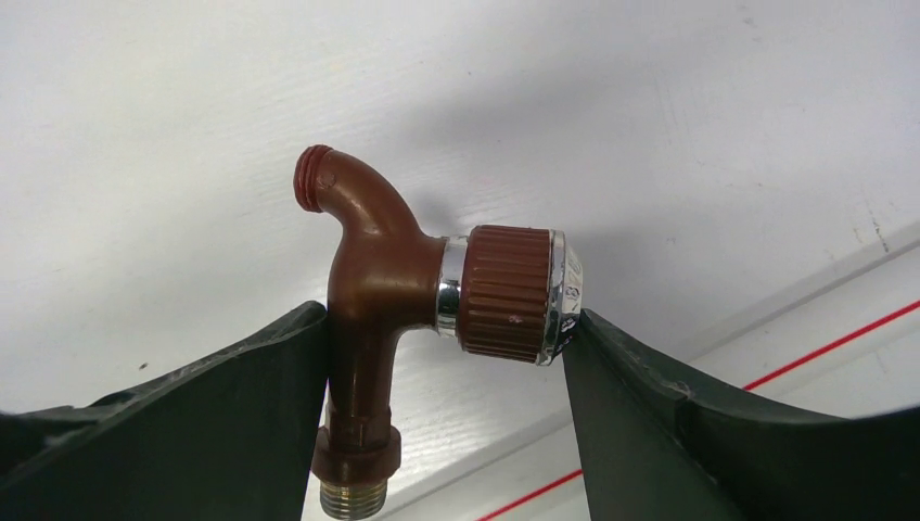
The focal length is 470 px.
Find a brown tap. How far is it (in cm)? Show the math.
Location: (484, 287)
Opposite edges: (330, 332), (578, 316)
Apparent span = sqrt((578 - 330)**2 + (332 - 316)**2) = 249 px
Physical span ~ 6.7 cm
Depth = focal length * physical span / apparent span = 470 * 6.7 / 249 = 12.6 cm
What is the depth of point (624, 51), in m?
0.207
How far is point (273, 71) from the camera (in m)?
0.226
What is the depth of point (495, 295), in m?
0.117
